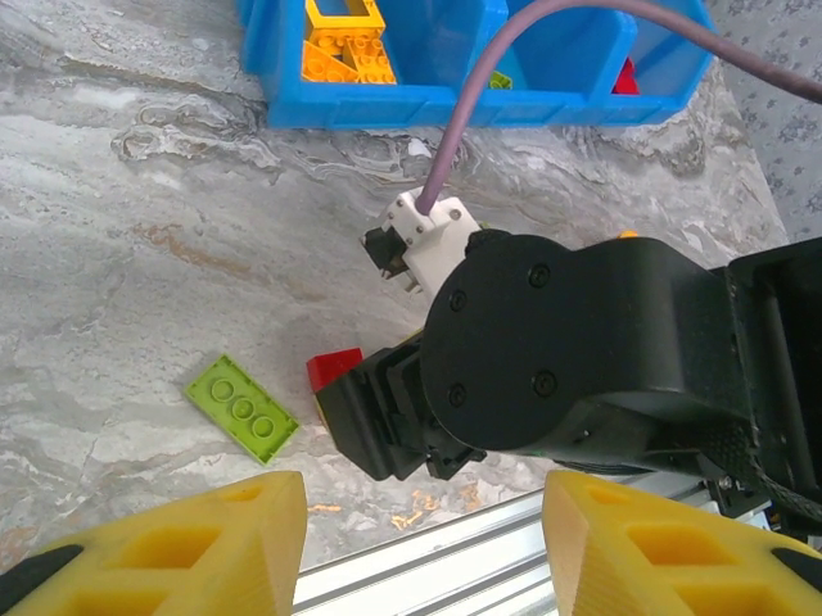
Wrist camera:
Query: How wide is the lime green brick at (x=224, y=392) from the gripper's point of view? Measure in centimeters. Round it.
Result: Roughly 3 centimeters
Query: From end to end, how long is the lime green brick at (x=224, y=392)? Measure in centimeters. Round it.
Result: Roughly 6 centimeters
